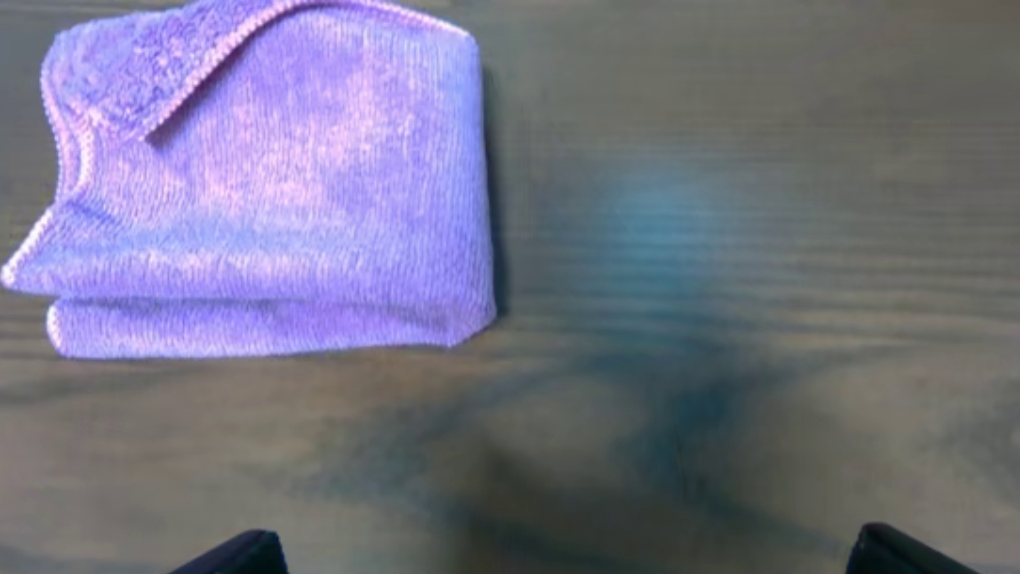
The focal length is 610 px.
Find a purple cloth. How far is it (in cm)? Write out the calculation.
Location: (260, 226)
Edge pixels: (57, 184), (486, 168)
Size in pixels = sqrt((486 - 57)^2 + (184 - 168)^2) = 429 px
True size ≈ 14.6 cm
Depth = focal length * true size / size in pixels = 610 * 14.6 / 429 = 20.8 cm
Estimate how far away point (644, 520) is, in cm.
19.1
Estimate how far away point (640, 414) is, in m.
0.20
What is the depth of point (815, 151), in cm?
24.9
